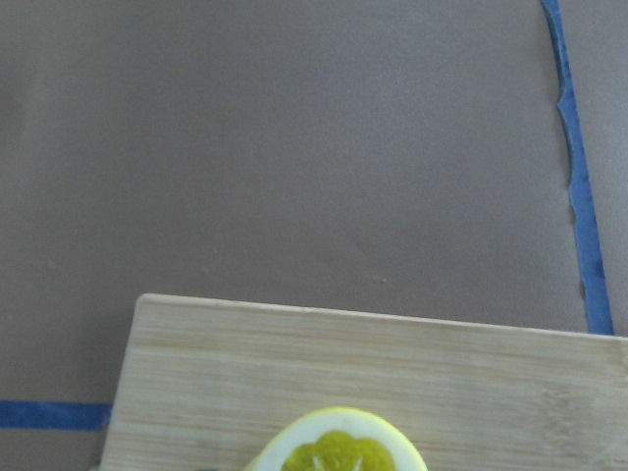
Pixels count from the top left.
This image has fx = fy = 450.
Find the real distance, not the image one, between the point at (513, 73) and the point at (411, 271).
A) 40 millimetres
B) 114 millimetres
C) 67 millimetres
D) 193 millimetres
B)
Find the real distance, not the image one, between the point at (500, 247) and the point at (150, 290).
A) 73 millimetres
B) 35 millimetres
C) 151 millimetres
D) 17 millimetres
C)
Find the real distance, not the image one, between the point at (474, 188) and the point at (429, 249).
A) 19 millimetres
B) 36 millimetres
B)
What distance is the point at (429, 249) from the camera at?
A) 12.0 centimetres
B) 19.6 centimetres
B)
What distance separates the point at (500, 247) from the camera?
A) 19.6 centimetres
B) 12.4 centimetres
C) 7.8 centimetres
A)
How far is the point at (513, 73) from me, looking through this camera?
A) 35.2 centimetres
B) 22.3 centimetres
B)
